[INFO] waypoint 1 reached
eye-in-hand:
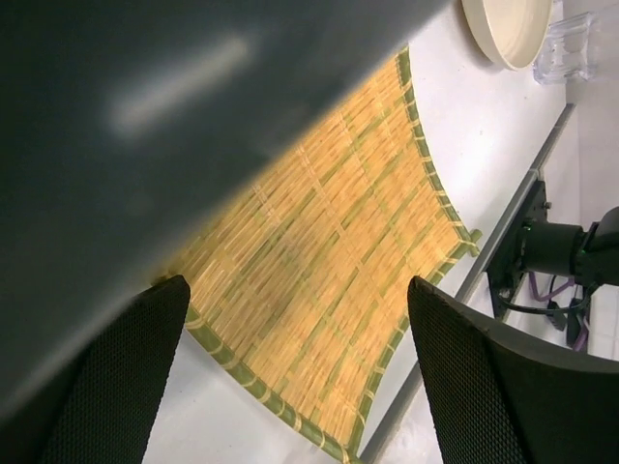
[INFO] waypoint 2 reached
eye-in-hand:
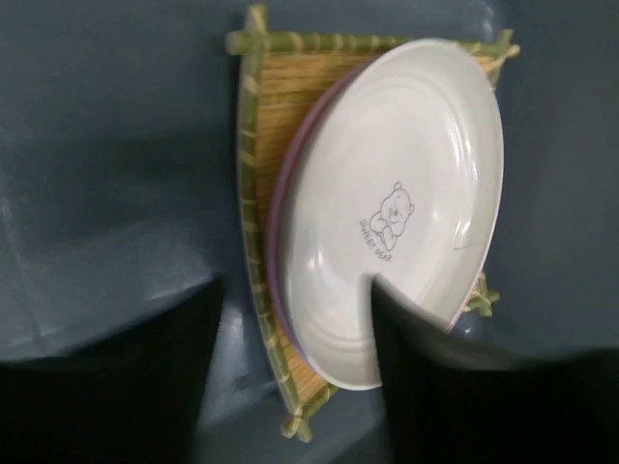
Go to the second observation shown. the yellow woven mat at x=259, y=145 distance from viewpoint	0.189 m.
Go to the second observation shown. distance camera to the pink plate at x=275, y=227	0.178 m.
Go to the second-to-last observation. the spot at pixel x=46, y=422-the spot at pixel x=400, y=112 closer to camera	The spot at pixel x=46, y=422.
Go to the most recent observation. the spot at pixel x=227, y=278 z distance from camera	0.203 m.
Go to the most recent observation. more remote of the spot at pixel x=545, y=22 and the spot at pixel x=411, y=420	The spot at pixel x=545, y=22.
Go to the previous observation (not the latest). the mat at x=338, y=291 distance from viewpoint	0.245 m.
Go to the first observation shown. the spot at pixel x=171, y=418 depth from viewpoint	0.173 m.
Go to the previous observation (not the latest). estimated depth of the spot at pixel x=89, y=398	0.082 m.
